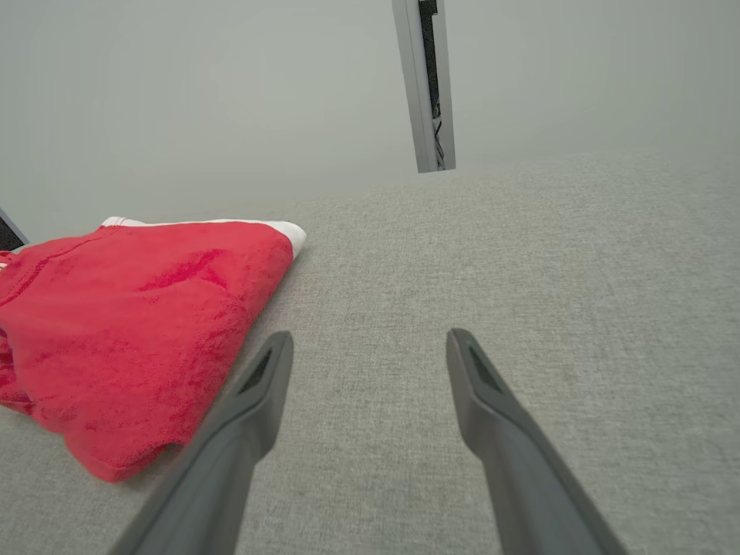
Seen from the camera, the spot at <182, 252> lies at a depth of 221 mm.
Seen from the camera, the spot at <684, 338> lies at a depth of 164 mm.
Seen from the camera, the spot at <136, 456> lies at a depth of 147 mm.
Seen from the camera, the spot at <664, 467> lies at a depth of 127 mm.
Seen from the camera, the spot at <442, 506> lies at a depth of 132 mm.
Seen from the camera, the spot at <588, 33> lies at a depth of 489 mm.
